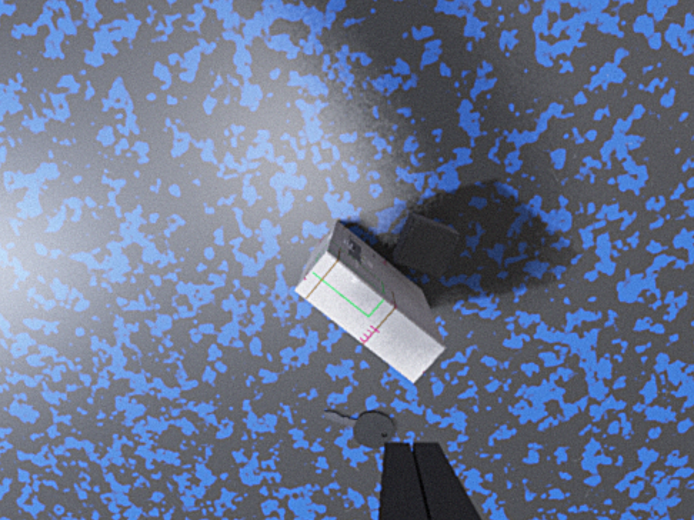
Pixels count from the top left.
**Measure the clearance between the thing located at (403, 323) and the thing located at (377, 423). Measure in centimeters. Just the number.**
7

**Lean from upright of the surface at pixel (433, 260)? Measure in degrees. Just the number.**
90

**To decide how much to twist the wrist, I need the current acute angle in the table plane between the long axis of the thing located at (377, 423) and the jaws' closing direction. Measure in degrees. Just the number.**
22

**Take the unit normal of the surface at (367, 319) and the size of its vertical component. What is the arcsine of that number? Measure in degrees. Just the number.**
90

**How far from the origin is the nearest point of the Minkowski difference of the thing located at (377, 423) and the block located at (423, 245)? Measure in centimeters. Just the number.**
11

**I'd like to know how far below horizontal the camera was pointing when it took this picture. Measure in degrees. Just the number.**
78

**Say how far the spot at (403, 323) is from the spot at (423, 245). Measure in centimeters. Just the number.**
8

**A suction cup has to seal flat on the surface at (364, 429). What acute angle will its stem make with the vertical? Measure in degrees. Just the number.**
0

